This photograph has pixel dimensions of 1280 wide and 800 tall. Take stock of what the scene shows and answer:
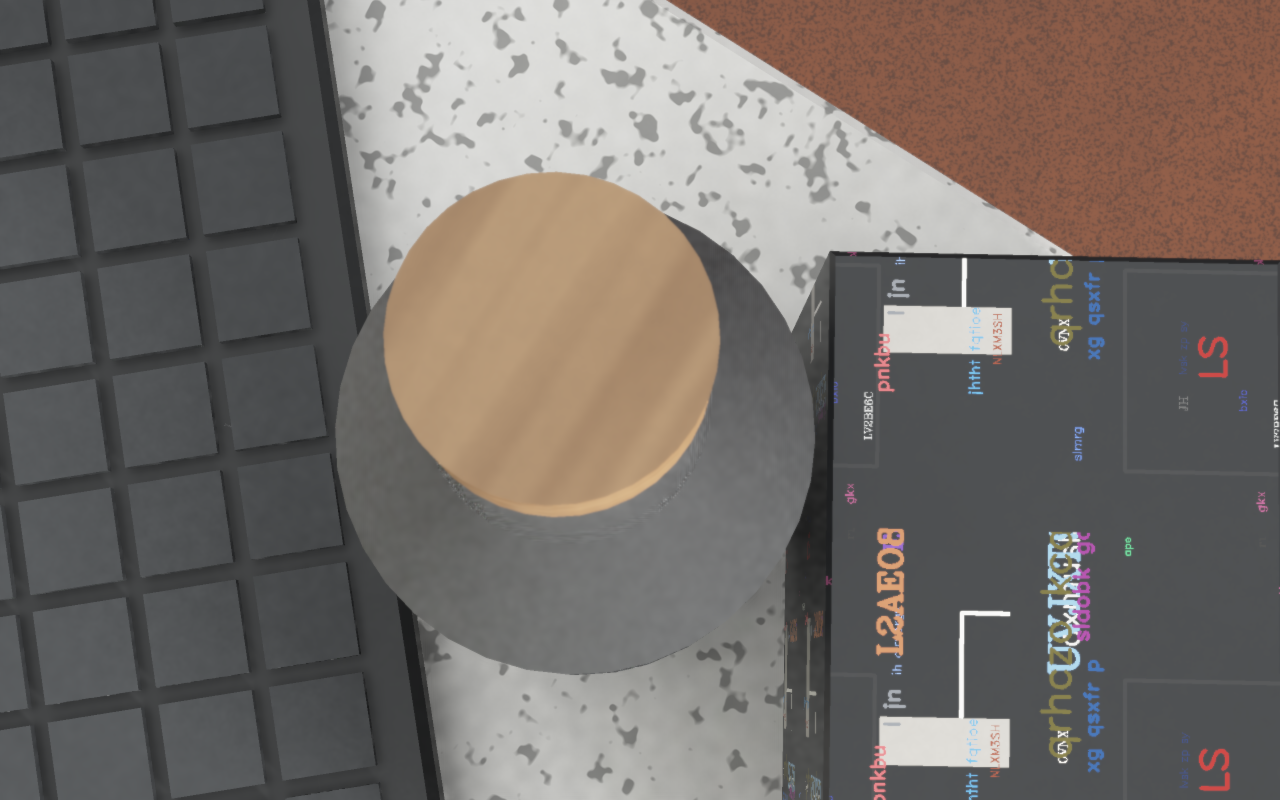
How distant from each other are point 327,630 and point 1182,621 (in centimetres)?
15.3

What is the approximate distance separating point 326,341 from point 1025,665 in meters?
0.148

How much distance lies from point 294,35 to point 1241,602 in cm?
19.6

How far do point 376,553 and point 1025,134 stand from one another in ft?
3.022

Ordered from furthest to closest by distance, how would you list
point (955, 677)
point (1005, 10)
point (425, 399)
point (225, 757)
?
1. point (1005, 10)
2. point (225, 757)
3. point (955, 677)
4. point (425, 399)

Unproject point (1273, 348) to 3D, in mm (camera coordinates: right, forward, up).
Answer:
(89, 363, 7)

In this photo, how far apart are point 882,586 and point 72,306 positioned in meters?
0.163

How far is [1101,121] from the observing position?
1.203 metres

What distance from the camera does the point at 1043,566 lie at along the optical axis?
0.360 metres

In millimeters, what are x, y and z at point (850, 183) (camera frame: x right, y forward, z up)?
(38, 466, 39)

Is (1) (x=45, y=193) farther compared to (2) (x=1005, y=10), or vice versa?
(2) (x=1005, y=10)

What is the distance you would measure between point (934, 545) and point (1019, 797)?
3.7 cm

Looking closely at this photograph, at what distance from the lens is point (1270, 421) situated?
14.24 inches

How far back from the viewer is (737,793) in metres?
0.454

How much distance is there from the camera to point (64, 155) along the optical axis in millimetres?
452

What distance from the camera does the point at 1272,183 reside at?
3.936 ft

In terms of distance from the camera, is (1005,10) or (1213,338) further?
(1005,10)

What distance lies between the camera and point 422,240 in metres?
0.231

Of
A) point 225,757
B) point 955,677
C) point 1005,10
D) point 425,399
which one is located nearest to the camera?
point 425,399

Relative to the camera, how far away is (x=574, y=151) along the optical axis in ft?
1.529

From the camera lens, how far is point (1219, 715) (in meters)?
0.357

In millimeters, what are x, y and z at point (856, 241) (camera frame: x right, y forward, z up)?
(39, 465, 29)

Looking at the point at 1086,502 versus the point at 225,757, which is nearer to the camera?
the point at 1086,502
